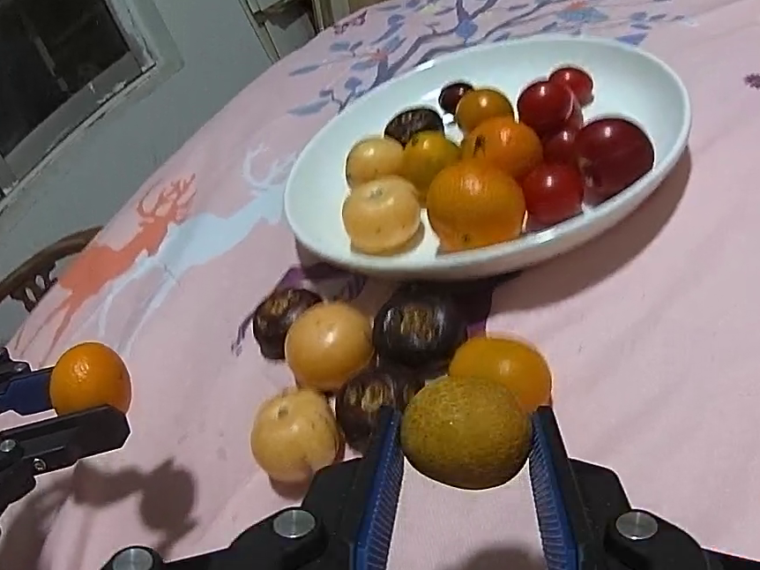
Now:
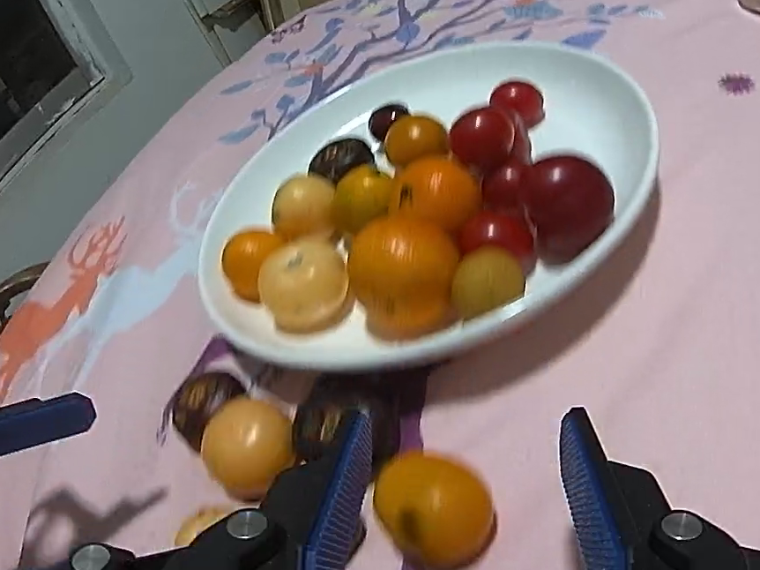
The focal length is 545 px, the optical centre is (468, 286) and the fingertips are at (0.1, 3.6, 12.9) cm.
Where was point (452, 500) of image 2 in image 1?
[520, 365]
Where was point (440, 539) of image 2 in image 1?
[503, 426]
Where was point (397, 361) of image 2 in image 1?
[470, 271]
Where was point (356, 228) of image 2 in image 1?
[425, 179]
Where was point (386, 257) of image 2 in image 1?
[462, 191]
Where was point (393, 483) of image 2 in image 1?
[466, 358]
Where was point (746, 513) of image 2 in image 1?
out of view
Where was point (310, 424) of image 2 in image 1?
[391, 321]
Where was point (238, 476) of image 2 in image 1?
[318, 369]
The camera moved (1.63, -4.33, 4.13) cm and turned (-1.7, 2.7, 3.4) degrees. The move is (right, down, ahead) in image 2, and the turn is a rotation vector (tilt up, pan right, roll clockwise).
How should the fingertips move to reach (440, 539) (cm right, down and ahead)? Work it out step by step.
Match in image 1: (503, 426)
Lens distortion: too large to triangulate
Depth by eye: about 15.6 cm
Right of the camera: about -0.9 cm
Down from the camera: about 7.9 cm
Offset = (right, down, depth) - fingertips = (-0.9, 7.9, 15.6) - (0.1, 3.6, 12.9) = (-1.0, 4.3, 2.7) cm
Would closing now pinch that exact spot? no
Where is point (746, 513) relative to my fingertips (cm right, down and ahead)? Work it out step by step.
Match in image 1: out of view, so can't triangulate
Depth by eye: about 14.9 cm
Right of the camera: about 9.0 cm
Down from the camera: about 7.4 cm
Offset = (right, down, depth) - fingertips = (9.0, 7.4, 14.9) - (0.1, 3.6, 12.9) = (8.9, 3.8, 2.0) cm
Would closing now pinch that exact spot? no
